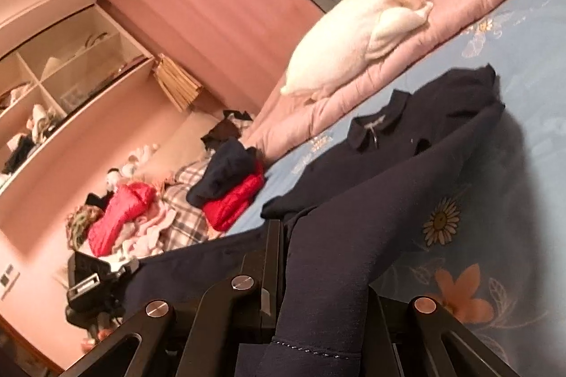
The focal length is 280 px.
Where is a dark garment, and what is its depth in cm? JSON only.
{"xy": [233, 162], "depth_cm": 77.4}
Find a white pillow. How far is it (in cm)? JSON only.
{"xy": [368, 24], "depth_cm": 51.5}
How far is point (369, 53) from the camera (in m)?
0.55
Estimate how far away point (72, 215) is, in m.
0.99
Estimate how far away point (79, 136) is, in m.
1.18
